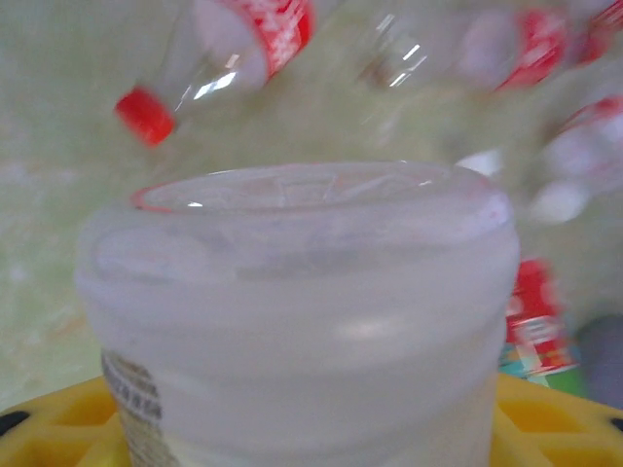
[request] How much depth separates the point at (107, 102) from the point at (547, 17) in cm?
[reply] 6.0
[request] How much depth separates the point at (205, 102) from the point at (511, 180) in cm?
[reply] 9.5
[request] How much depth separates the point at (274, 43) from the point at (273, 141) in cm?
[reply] 4.9
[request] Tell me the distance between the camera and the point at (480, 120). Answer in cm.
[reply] 34.6
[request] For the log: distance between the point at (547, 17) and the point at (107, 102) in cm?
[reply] 33.5
